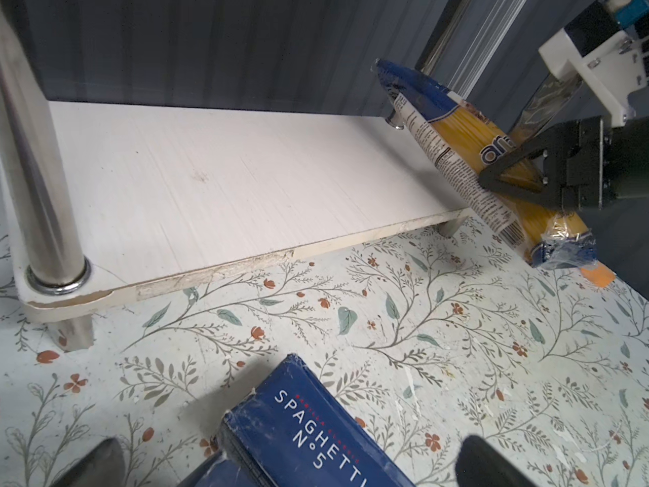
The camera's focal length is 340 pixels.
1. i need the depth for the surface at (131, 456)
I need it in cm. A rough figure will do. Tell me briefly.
Looks like 18 cm.
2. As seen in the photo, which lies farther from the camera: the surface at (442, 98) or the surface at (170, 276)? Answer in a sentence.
The farther one is the surface at (442, 98).
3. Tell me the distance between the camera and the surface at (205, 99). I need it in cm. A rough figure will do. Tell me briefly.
Estimated at 53 cm.
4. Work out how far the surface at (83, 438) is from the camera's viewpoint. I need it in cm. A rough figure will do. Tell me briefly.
18 cm or so.
